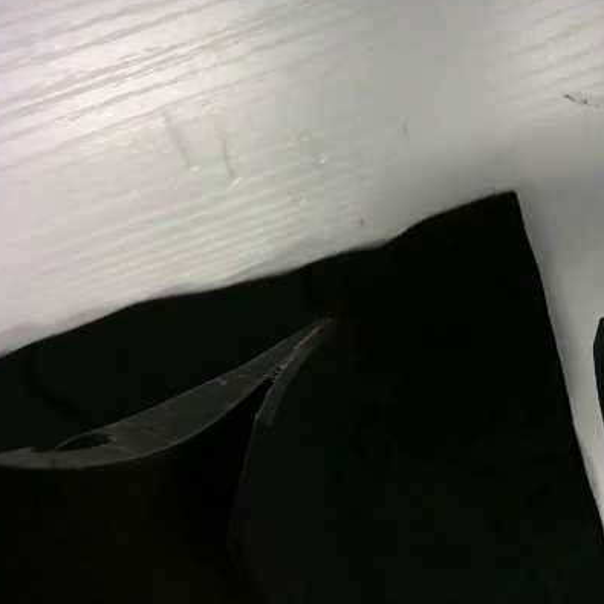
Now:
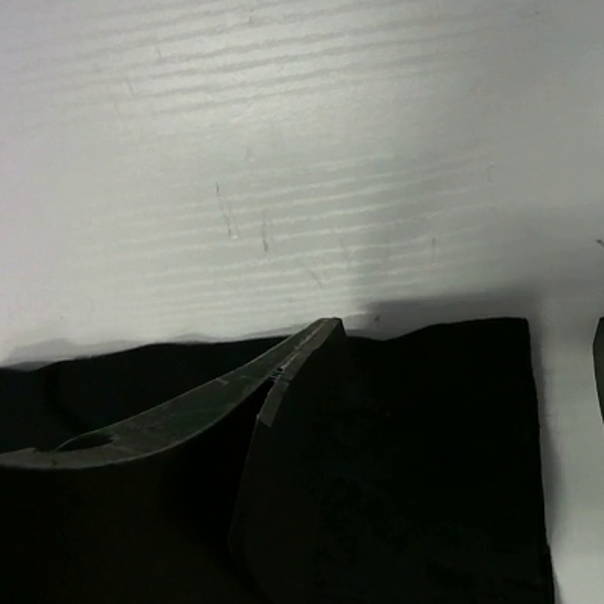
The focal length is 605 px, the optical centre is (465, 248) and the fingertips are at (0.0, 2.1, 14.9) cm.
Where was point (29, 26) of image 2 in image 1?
out of view
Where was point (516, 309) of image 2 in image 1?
[501, 182]
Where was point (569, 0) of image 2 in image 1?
out of view
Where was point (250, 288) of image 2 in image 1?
[222, 220]
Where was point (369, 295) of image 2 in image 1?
[349, 200]
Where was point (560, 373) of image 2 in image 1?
[554, 238]
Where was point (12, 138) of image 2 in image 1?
out of view
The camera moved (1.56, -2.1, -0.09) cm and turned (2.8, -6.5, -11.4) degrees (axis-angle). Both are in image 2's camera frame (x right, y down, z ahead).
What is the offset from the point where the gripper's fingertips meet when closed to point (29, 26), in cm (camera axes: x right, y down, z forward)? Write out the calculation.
Same point in image 1: out of view, so can't triangulate
Estimated depth ≈ 15.5 cm
Right of the camera ≈ -11.3 cm
Down from the camera ≈ -5.8 cm
From the fingertips = (right, down, depth) - fingertips = (-11.3, -5.8, 15.5) - (0.0, 2.1, 14.9) = (-11.3, -7.9, 0.6) cm
Would the fingertips close on that exact spot? no
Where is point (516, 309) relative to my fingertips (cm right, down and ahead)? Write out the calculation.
Same point in image 1: (501, 182)
Lens distortion: small
With the camera's turn undone = (501, 182) rotated by (-2.8, 6.5, 11.4) degrees = (580, 226)
Disparity in y = 226 - 309 = -83 px
Pixels from centre = 226 - 248 = -22 px
Depth = (focal length · move down - pixels from centre · move ahead) / disparity = (605 · (-2.1) - (-22) · (-0.09)) / (-83) = (-1270.5 - 1.98) / (-83) = -1272.48 / (-83) = 15.3 cm
Right of the camera = (x - centre x) · depth / focal length = (516 - 465) · 15.3 / 605 = 1.3 cm
Down from the camera = (y - centre y) · depth / focal length = (309 - 248) · 15.3 / 605 = 1.5 cm
From the fingertips = (right, down, depth) - fingertips = (1.3, 1.5, 15.3) - (0.0, 2.1, 14.9) = (1.3, -0.6, 0.4) cm
Would the fingertips close on that exact spot? maybe
